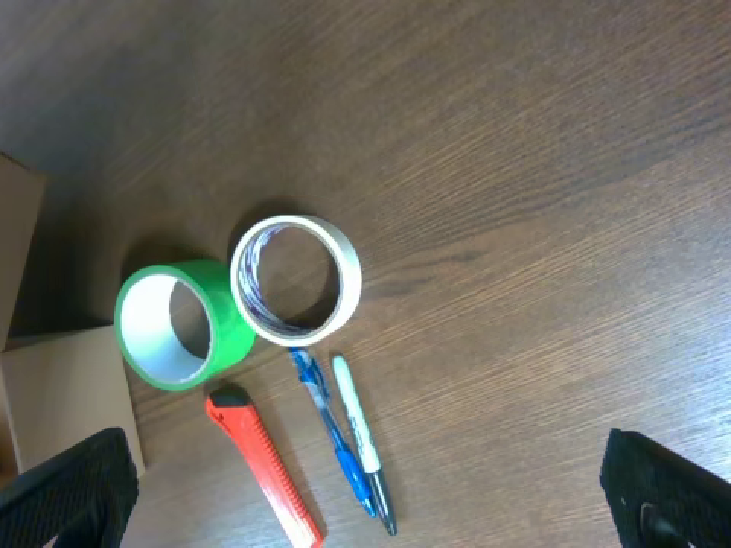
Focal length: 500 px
| straight-line distance pixel (69, 163) to pixel (427, 324) (cm) | 33.3 |
| measured depth of pixel (623, 142) (cm) | 28.4 |
| estimated depth of pixel (73, 408) (cm) | 38.0 |
| pixel (252, 443) distance from pixel (341, 288) (cm) | 15.1 |
| camera distance pixel (69, 163) minus pixel (427, 324) (cm) | 8.6 |
| pixel (725, 393) camera range (cm) | 28.3 |
| spatial distance pixel (623, 142) to pixel (73, 408) (cm) | 42.6 |
